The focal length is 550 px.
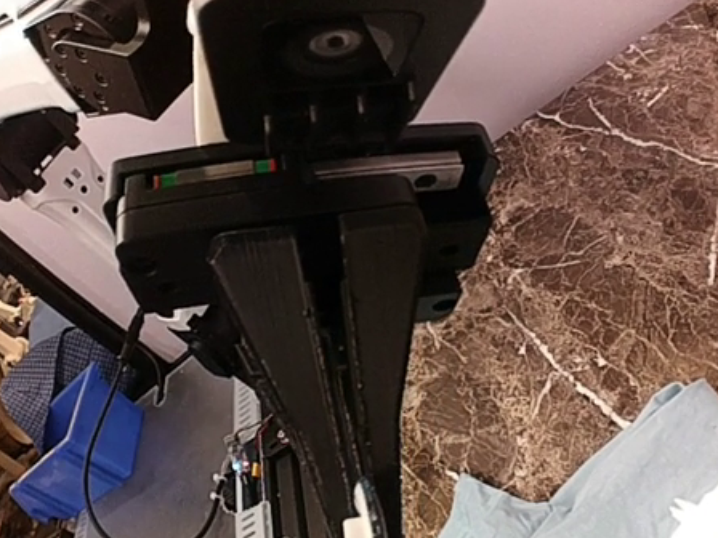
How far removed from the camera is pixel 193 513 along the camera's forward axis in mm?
546

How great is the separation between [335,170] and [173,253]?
44 millimetres

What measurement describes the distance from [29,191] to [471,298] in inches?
15.58

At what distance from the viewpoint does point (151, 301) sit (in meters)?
0.14

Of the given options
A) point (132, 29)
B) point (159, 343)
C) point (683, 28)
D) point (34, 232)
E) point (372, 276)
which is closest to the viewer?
point (372, 276)

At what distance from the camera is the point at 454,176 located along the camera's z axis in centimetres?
14.5

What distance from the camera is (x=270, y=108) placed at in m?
0.09

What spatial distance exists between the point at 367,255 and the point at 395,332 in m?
0.02

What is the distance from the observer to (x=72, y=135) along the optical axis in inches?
15.85

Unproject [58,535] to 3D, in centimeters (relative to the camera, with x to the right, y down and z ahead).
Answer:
(-46.3, 39.2, 67.8)

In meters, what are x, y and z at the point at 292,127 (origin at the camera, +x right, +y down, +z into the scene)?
(-0.012, -0.027, 0.100)

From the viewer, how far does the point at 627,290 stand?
0.39 meters

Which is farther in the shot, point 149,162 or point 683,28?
point 683,28

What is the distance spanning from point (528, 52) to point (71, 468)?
0.81 meters

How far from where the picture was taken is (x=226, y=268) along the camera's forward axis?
0.12 meters

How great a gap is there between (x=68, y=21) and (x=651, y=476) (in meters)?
0.35

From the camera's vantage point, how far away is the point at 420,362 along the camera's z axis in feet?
1.60

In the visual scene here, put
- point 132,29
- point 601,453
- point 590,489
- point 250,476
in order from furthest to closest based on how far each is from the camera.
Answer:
point 250,476 → point 601,453 → point 590,489 → point 132,29

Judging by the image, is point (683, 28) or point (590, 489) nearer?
point (590, 489)

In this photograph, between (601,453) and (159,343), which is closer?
(601,453)

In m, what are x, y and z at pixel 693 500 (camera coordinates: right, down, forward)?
(0.168, 0.114, 0.223)

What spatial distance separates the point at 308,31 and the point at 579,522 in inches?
10.77

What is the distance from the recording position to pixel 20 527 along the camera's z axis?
6.837 feet
